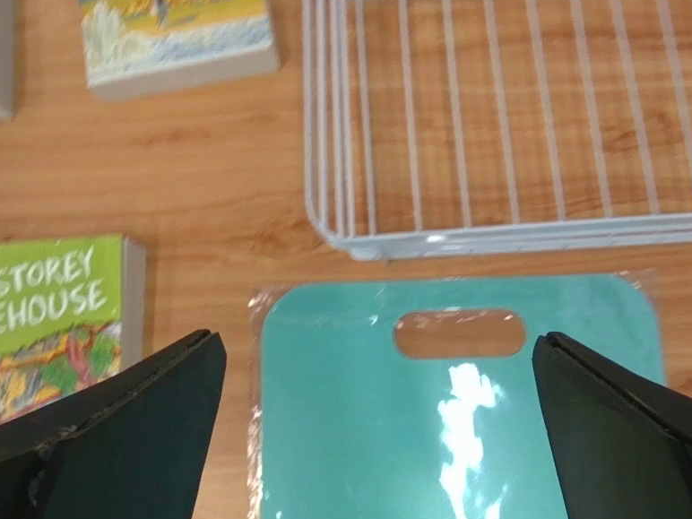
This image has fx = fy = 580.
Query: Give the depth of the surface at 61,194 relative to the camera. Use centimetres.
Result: 40.4
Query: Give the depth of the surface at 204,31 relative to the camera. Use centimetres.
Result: 40.0
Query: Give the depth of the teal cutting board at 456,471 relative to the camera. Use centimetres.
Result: 34.3
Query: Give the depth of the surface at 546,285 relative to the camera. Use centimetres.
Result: 36.7
